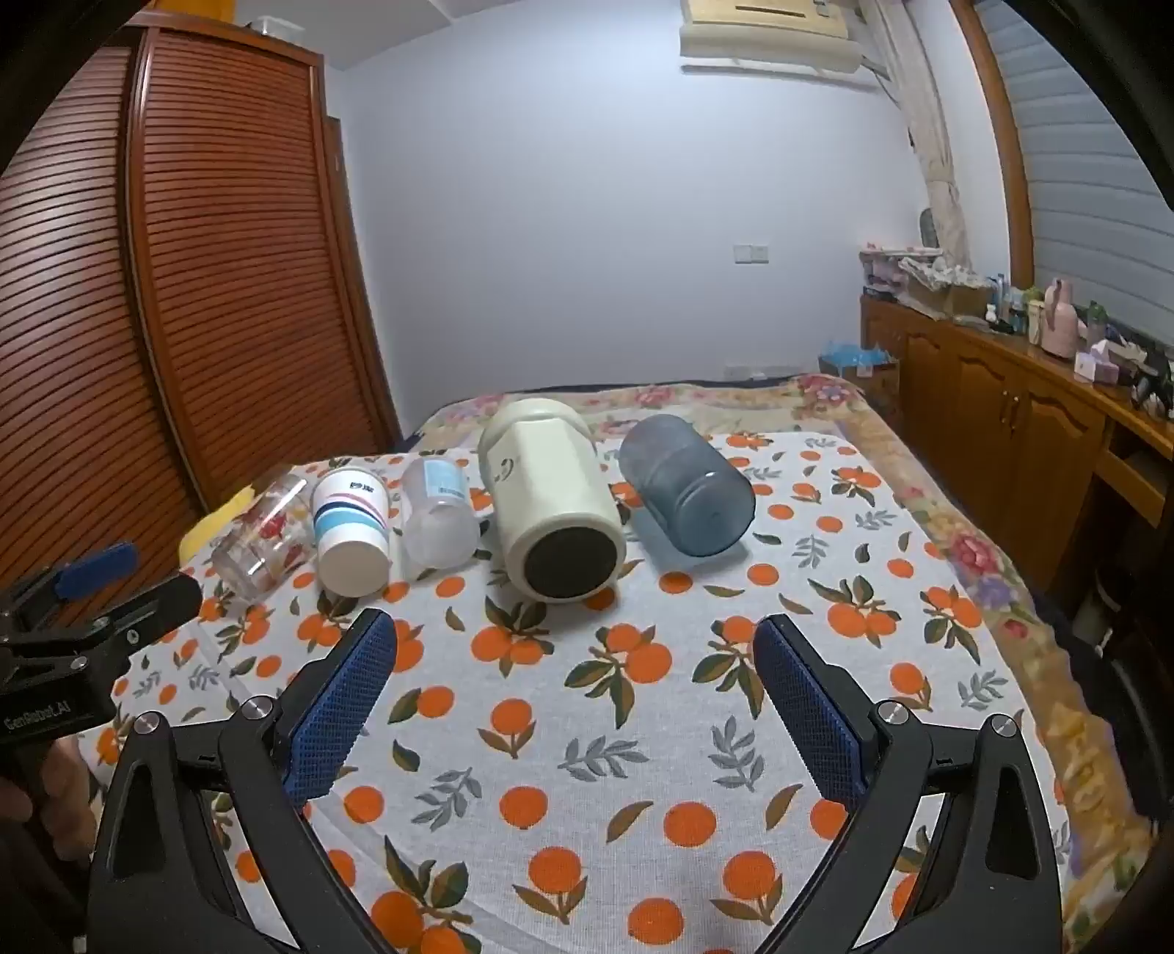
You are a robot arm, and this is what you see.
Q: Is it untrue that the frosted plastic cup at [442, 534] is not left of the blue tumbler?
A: yes
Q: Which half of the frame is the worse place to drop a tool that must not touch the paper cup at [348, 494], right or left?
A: left
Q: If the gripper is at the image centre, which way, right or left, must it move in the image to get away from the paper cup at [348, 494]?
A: right
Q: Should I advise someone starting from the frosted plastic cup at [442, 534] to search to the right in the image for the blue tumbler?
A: yes
